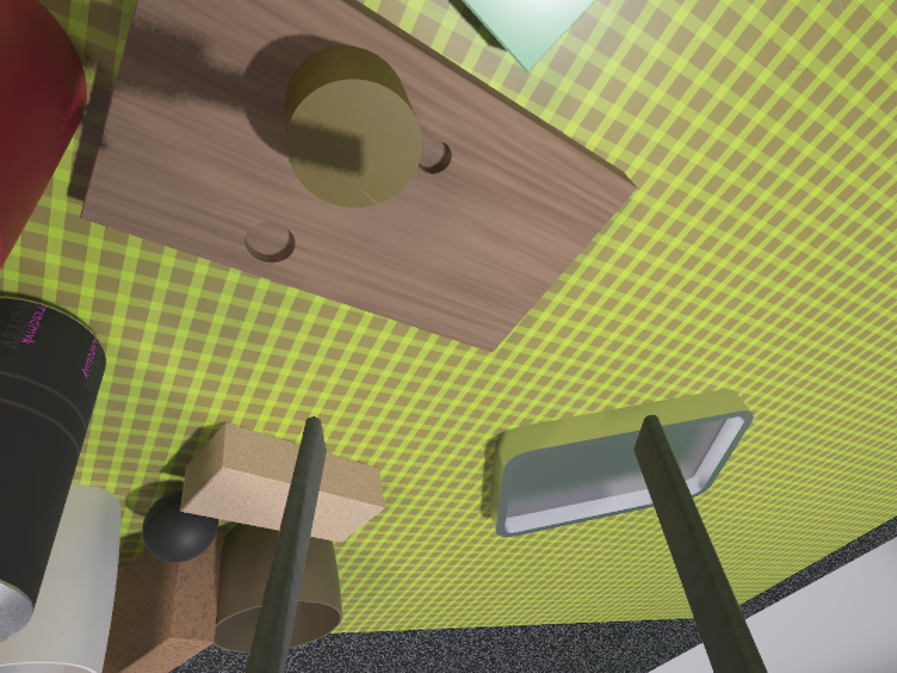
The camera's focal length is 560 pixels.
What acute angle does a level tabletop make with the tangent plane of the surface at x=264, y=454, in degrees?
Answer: 90
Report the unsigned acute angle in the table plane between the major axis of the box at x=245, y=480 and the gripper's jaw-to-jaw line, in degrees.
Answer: 42
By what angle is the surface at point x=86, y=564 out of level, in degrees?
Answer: 86
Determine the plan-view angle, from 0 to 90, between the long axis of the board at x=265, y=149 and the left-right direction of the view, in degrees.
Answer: 34
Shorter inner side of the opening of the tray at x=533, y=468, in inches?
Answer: 4
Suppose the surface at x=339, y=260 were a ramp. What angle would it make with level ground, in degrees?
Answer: 0
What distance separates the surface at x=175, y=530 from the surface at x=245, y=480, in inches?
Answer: 2
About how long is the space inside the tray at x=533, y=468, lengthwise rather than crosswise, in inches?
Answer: 7
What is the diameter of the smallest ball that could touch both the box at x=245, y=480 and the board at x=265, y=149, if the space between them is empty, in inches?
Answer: 5
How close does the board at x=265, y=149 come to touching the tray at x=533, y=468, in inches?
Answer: 4
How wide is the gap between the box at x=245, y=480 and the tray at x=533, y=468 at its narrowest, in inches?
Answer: 3
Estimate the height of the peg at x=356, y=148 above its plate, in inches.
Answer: 1
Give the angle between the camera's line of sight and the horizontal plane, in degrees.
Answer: 44
